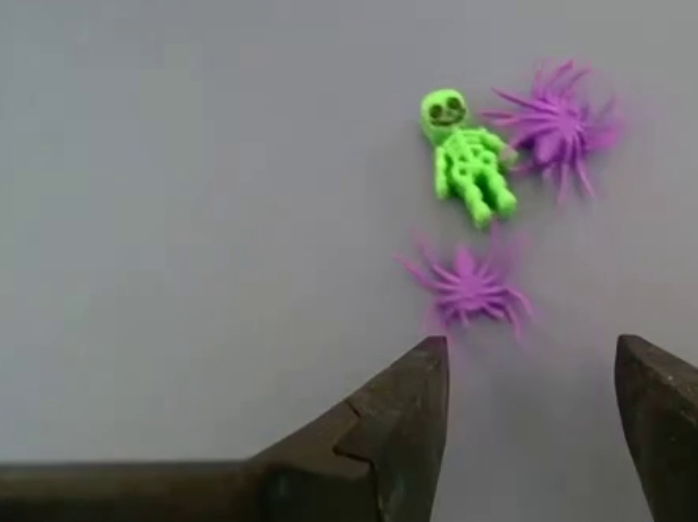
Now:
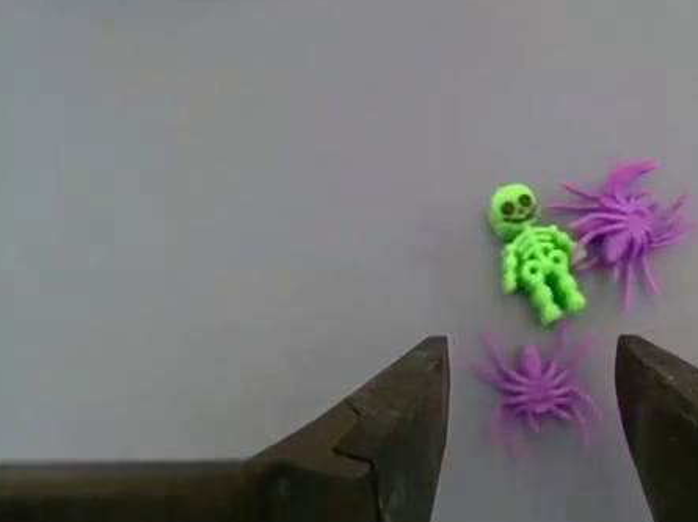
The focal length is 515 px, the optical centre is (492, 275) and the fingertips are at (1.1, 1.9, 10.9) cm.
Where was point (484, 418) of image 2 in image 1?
[417, 317]
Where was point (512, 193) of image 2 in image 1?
[440, 96]
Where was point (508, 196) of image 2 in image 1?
[437, 99]
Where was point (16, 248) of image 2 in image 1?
out of view
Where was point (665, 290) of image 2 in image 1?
[600, 193]
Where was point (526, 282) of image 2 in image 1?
[456, 184]
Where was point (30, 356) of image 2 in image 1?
out of view
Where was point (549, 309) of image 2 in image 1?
[479, 208]
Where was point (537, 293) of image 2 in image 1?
[467, 194]
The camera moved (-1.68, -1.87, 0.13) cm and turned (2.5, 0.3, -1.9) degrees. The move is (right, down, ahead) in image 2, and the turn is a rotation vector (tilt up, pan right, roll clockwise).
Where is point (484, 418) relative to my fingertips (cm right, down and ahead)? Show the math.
Same point in image 1: (417, 317)
Lens distortion: small
Without the rotation = (417, 317) rotated by (-2.5, -0.3, 1.9) degrees = (412, 337)
Shift in y = 337 − 418 = -81 px
Pixels from centre = 337 − 275 = 62 px
Depth = (focal length × move down − pixels from centre × move ahead) ÷ shift = (515 × (-1.87) − 62 × 0.13) ÷ (-81) = (-963.05 − 8.06) ÷ (-81) = -971.11 ÷ (-81) = 12.0 cm
Right of the camera = (x − centre x) × depth ÷ focal length = (484 − 492) × 12.0 ÷ 515 = -0.2 cm
Down from the camera = (y − centre y) × depth ÷ focal length = (418 − 275) × 12.0 ÷ 515 = 3.3 cm
From the fingertips = (right, down, depth) − fingertips = (-0.2, 3.3, 12.0) − (1.1, 1.9, 10.9) = (-1.3, 1.4, 1.1) cm
If I closed now, would that point be between the fingertips? maybe
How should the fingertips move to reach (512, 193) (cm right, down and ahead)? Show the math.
Same point in image 1: (440, 96)
Lens distortion: small
Without the rotation = (440, 96) rotated by (-2.5, -0.3, 1.9) degrees = (444, 119)
Shift in y = 119 − 193 = -74 px
Pixels from centre = 119 − 275 = -156 px
Depth = (focal length × move down − pixels from centre × move ahead) ÷ shift = (515 × (-1.87) − (-156) × 0.13) ÷ (-74) = (-963.05 − (-20.28)) ÷ (-74) = -942.77 ÷ (-74) = 12.7 cm
Right of the camera = (x − centre x) × depth ÷ focal length = (512 − 492) × 12.7 ÷ 515 = 0.5 cm
Down from the camera = (y − centre y) × depth ÷ focal length = (193 − 275) × 12.7 ÷ 515 = -2.0 cm
From the fingertips = (right, down, depth) − fingertips = (0.5, -2.0, 12.7) − (1.1, 1.9, 10.9) = (-0.6, -3.9, 1.8) cm
If I closed now, would that point be between the fingertips? no
